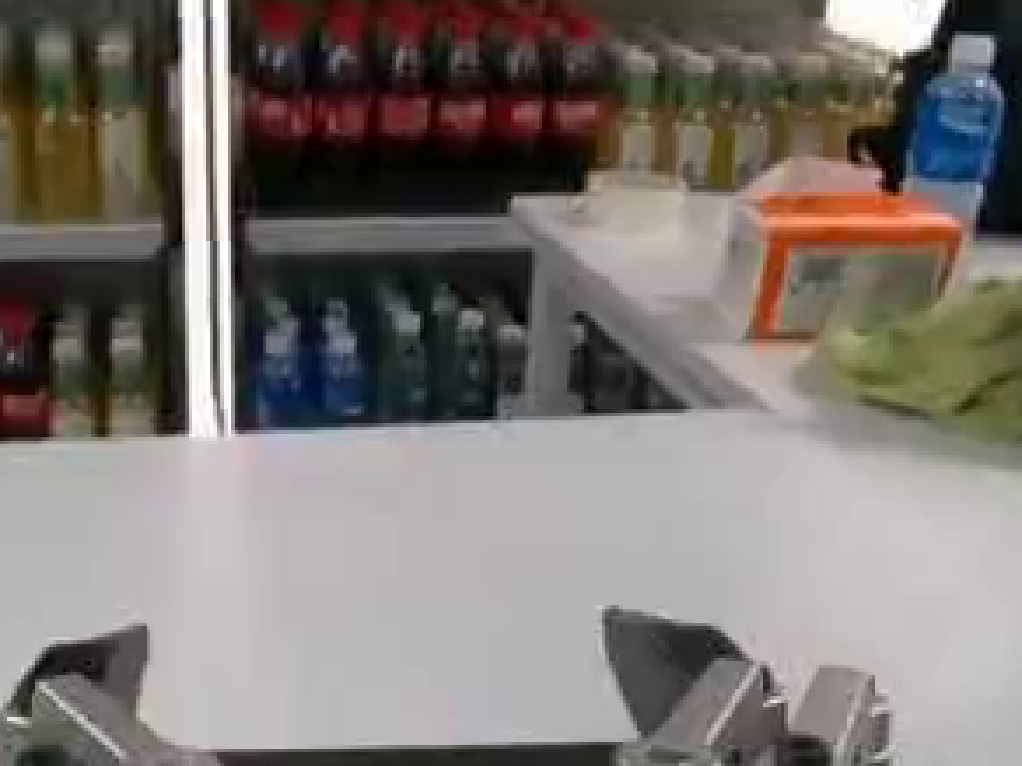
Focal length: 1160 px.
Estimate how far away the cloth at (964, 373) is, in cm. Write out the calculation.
True size ≈ 8.6 cm
Opposite edges: (944, 304), (982, 435)
Apparent size = √((982 − 944)² + (435 − 304)²) = 136 px
Distance from the camera = focal length × true size / apparent size = 1160 × 8.6 / 136 = 73.4 cm
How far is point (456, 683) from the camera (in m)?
0.452
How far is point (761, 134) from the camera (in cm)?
144.0
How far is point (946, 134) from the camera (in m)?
0.942
